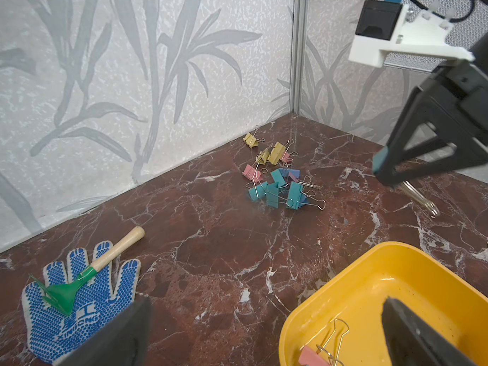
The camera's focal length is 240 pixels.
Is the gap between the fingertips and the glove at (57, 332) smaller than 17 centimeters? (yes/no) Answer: no
